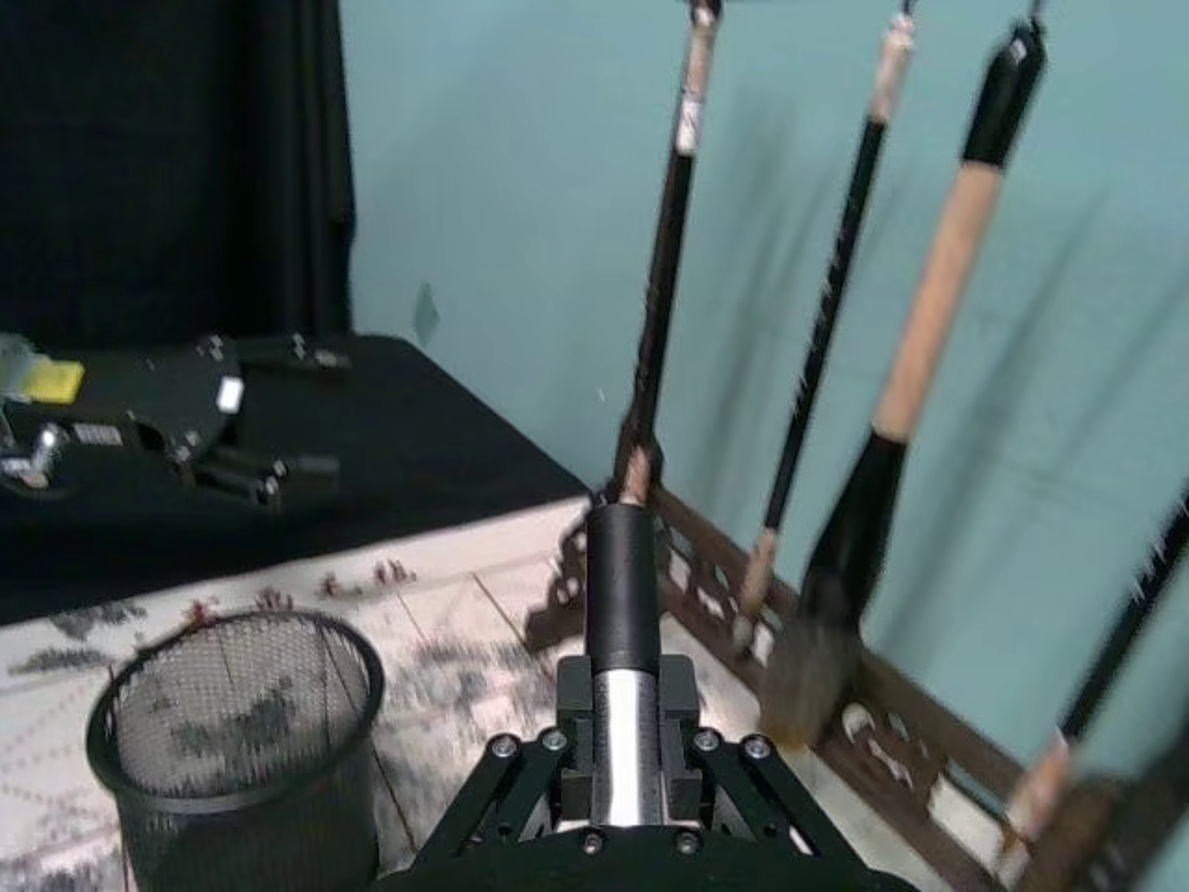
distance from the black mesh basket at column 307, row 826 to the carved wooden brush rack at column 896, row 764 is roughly 211 mm
